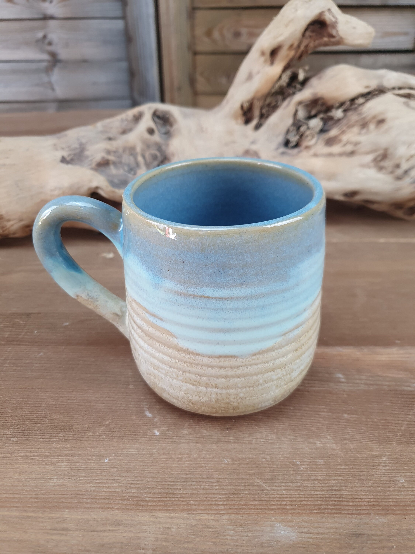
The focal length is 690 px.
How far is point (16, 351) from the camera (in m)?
0.35
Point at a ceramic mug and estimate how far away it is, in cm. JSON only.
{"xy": [208, 277], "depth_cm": 25.9}
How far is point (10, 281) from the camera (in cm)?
41.7
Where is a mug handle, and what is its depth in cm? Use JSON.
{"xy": [65, 260], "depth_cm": 31.1}
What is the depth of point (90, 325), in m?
0.37
